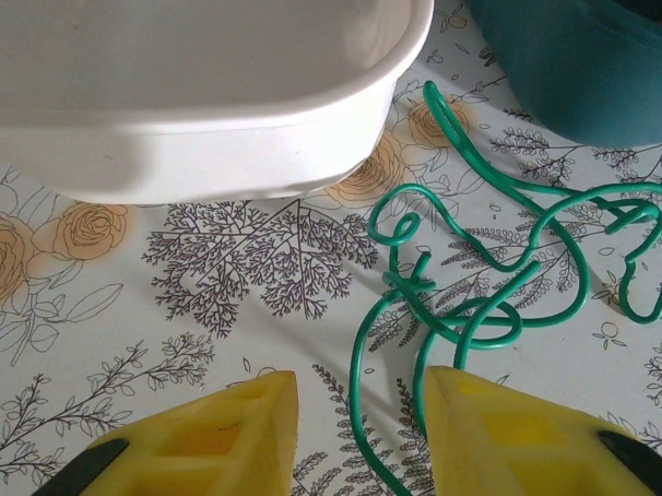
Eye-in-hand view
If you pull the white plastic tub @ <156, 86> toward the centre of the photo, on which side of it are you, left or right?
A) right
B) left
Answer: A) right
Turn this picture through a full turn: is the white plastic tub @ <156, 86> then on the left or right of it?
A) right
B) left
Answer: B) left
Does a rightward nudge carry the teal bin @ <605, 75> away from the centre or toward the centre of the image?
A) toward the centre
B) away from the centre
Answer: B) away from the centre
